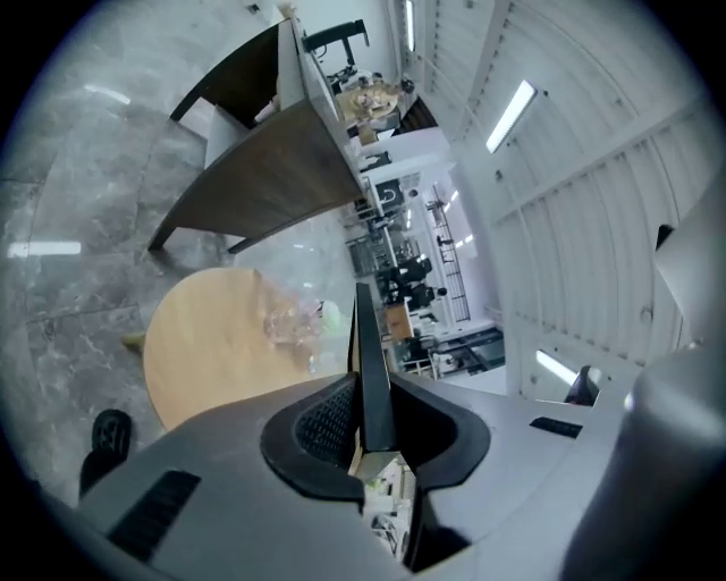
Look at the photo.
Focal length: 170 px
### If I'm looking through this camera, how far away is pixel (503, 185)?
Around 2.10m.

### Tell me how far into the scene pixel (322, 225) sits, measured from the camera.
Around 2.13m.

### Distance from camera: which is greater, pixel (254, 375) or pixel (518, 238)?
Pixel (518, 238).

